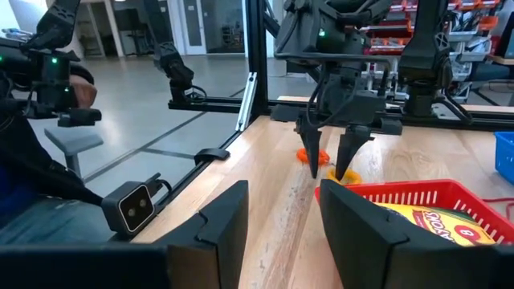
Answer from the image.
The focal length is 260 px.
For the TCP to aim directly at the yellow packet at (452, 225), the required in-plane correction is 163 millimetres right and 92 millimetres down.
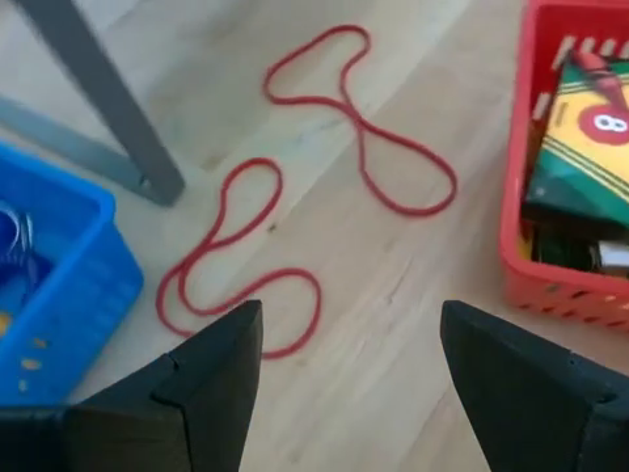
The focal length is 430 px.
For the TCP to aim directly at the blue basket at (30, 369), the required in-plane correction is 103 millimetres left and 31 millimetres down.
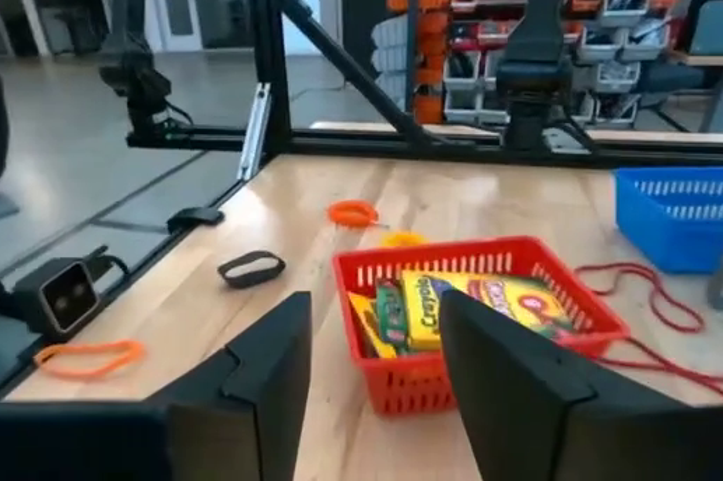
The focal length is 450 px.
For the TCP to aim directly at the red basket at (407, 382), the required in-plane correction is 30 millimetres right and 106 millimetres down.
